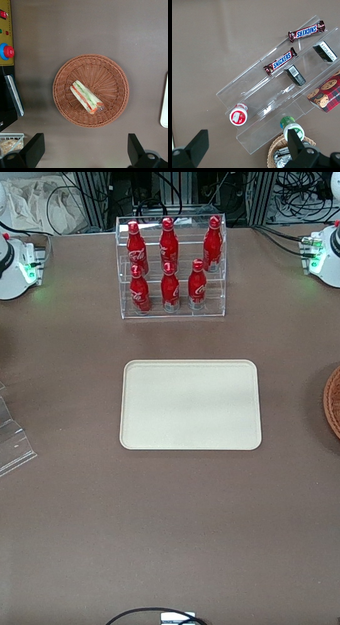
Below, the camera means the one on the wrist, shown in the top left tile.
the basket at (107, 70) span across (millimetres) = 293
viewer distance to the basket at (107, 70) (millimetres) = 567
